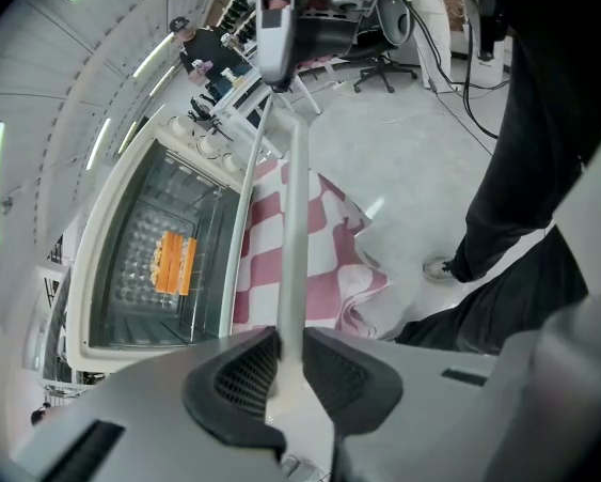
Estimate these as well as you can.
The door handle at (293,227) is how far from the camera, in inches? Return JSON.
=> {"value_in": 5.2}
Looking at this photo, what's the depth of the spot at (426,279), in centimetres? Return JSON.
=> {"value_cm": 66.6}
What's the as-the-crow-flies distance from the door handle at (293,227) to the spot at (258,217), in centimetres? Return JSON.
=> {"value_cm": 23.2}
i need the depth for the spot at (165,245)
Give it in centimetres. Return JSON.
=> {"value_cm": 22.6}
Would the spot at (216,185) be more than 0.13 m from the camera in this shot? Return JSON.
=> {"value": true}
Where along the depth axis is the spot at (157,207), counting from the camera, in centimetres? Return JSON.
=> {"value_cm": 33.9}
